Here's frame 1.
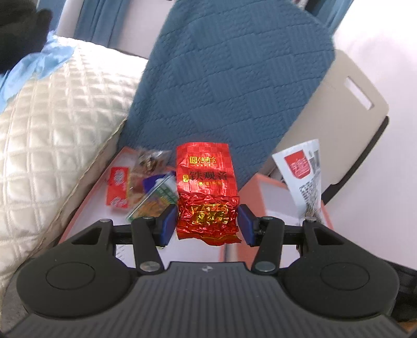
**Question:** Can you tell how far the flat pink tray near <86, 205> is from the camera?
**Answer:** about 0.345 m

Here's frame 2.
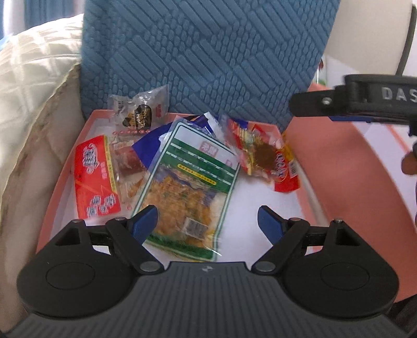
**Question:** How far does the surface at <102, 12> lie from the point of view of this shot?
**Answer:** about 0.165 m

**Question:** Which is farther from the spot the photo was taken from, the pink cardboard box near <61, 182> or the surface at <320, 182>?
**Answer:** the surface at <320, 182>

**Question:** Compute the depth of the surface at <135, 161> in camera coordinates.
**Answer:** about 0.231 m

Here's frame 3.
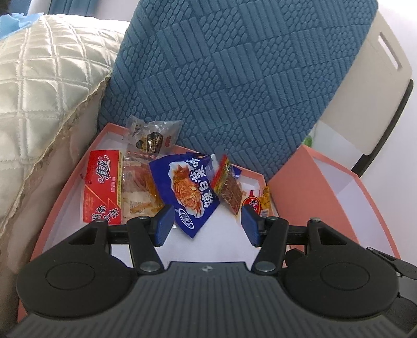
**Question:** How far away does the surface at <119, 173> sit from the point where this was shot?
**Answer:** about 0.236 m

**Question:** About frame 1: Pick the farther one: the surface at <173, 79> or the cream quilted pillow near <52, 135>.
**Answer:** the surface at <173, 79>

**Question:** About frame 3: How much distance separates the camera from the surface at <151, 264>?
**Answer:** about 0.060 m

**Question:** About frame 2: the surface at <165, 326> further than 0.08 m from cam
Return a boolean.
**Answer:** false

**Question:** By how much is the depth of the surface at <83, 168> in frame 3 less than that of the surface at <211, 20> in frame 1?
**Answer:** 0.075 m

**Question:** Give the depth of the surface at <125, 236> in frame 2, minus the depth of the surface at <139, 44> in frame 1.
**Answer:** -1.790 m

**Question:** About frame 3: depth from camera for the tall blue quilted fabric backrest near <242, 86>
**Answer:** about 0.286 m

